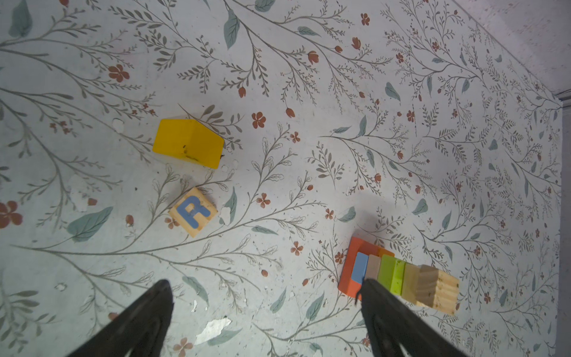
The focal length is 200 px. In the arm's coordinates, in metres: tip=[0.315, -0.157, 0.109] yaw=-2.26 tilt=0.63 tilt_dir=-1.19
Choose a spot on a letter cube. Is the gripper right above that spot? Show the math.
Letter cube: at (192, 211)
Where the gripper would land: (230, 241)
Offset right in the image ≈ -0.034 m
Offset up in the image ≈ 0.029 m
Image right, in the arm's axes = (cos(yaw), sin(yaw)) = (cos(-2.26), sin(-2.26)) = (-0.636, -0.772)
Image up, in the arm's axes = (-sin(yaw), cos(yaw)) = (0.772, -0.636)
Move = offset right · image right + offset up · image up = -0.034 · (-0.636, -0.772) + 0.029 · (0.772, -0.636) = (0.044, 0.008) m
Target = tip + move = (0.315, -0.157) + (0.044, 0.008) = (0.359, -0.149) m
Distance to move = √(0.044² + 0.008²) = 0.045 m
Lined up (within 0.02 m)? 0.045 ≥ 0.02, so no
